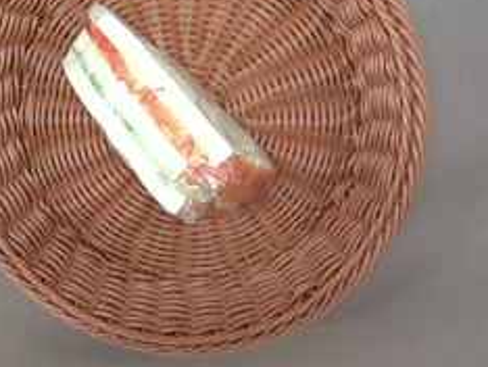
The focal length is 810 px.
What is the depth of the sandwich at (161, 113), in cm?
43.8
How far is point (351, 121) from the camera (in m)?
0.521
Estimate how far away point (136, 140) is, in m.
0.443
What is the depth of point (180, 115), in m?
0.431
